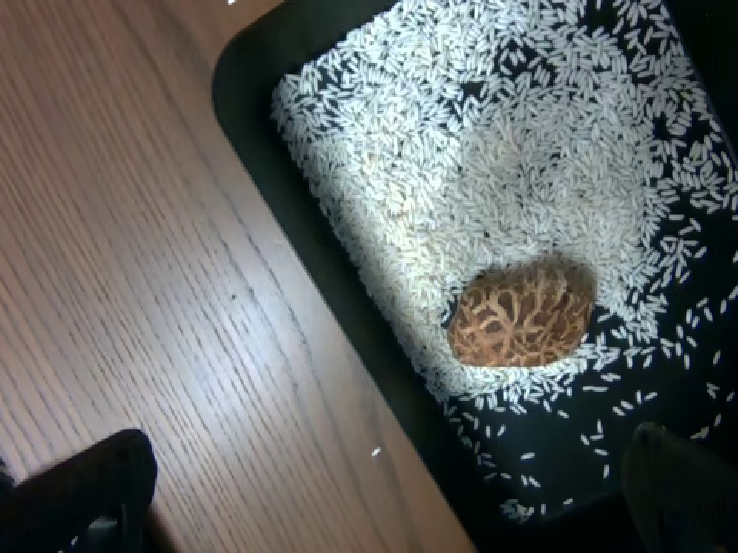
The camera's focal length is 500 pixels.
* **the spot at 526,507 z distance from camera:** 24.8 centimeters.
* **the spot at 246,69 camera distance:** 21.6 centimeters.
* **d(the spot at 526,507, the spot at 246,69):** 24.6 centimeters.
* **farther object (the spot at 652,192 | the spot at 89,430):** The spot at 89,430.
* **viewer distance to the spot at 300,476:** 26.0 centimeters.
* **viewer distance to the spot at 6,89:** 23.7 centimeters.
